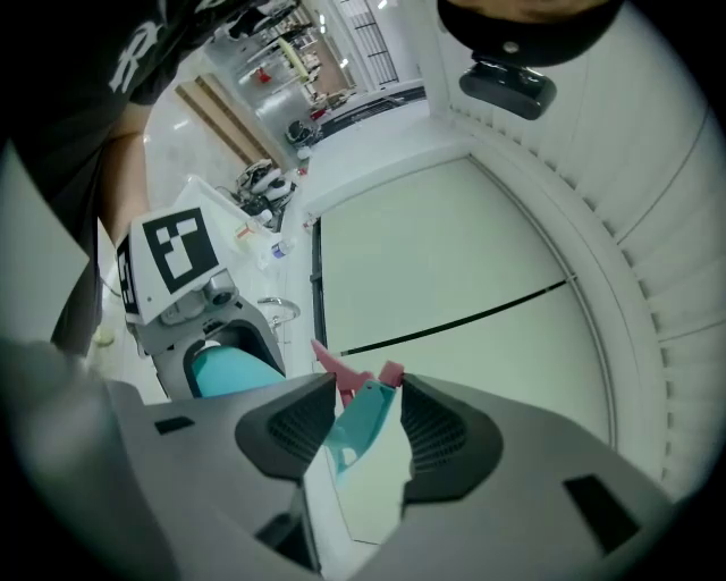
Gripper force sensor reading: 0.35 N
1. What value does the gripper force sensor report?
0.35 N
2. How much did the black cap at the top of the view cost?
Can't tell from the photo.
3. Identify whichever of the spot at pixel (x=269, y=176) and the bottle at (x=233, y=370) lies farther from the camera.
spot at pixel (x=269, y=176)
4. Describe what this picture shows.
A fisheye view shows gripper jaws holding a small teal and pink item in front of pale panels, with a second device bearing a marker, a person's arm and a cluttered room beyond.
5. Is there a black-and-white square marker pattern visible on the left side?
Yes, there is a black-and-white square marker on the left.
